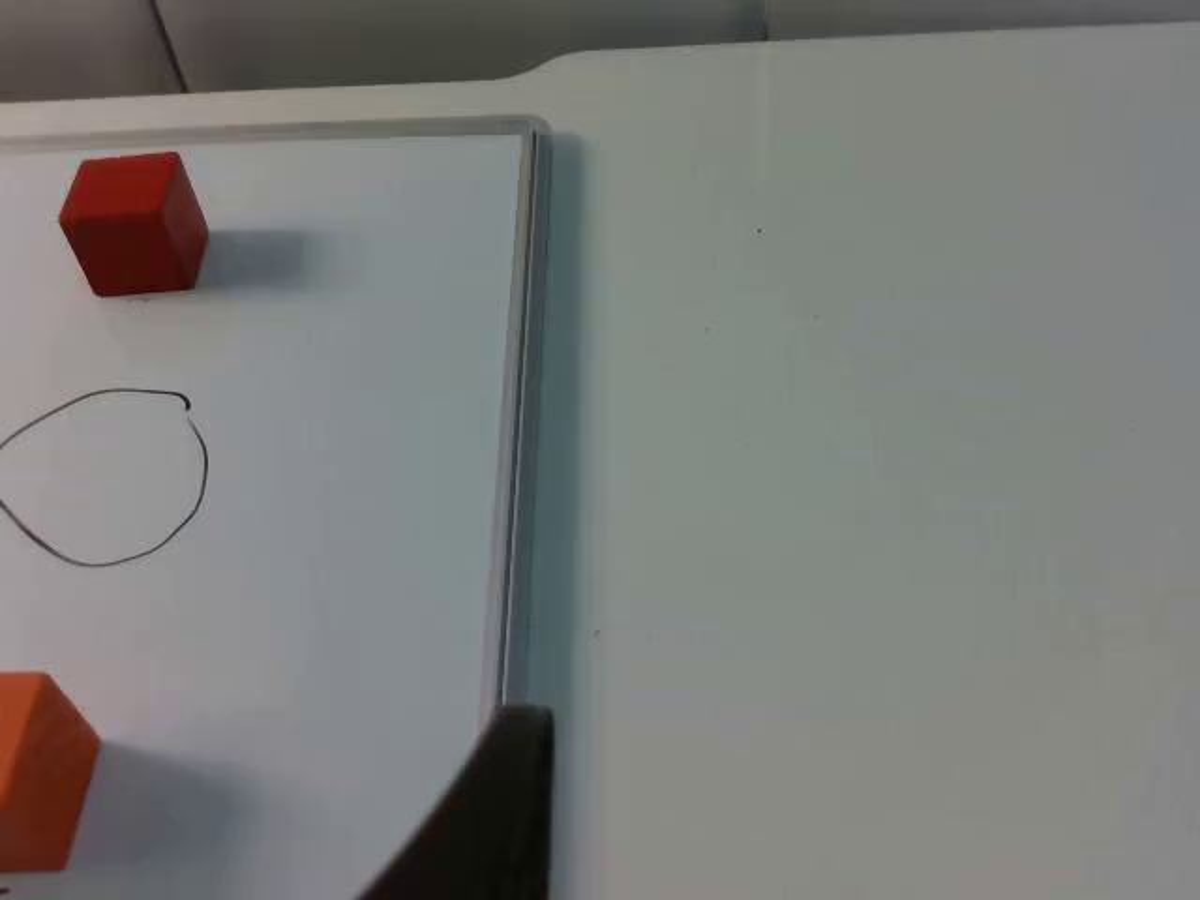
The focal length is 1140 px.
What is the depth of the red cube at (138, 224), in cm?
54.9
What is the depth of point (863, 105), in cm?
66.6
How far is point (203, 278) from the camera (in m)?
0.589
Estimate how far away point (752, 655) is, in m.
0.432
